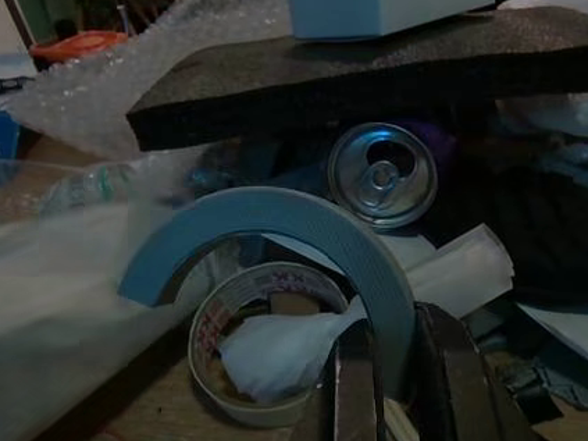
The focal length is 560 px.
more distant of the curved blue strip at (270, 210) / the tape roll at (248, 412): the tape roll
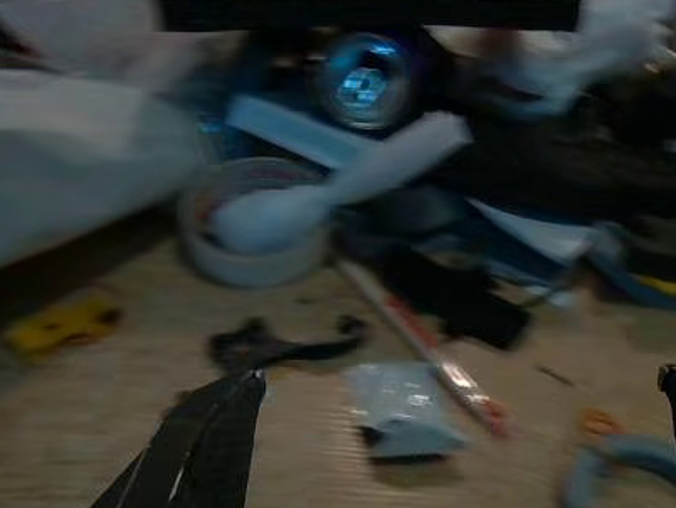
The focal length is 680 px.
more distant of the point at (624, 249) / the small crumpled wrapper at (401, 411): the point at (624, 249)
